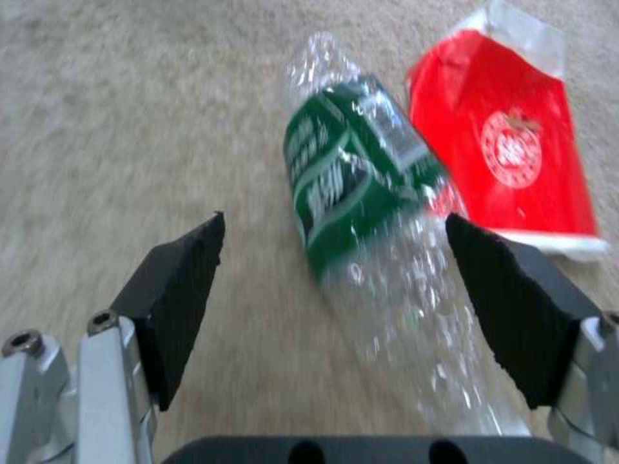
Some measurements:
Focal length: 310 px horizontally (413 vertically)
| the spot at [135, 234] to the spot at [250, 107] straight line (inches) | 3.6 |
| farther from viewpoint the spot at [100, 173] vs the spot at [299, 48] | spot at [299, 48] |
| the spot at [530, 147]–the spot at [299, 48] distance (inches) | 6.6 |
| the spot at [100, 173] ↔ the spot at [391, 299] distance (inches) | 5.9 |
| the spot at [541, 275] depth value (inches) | 3.5 |
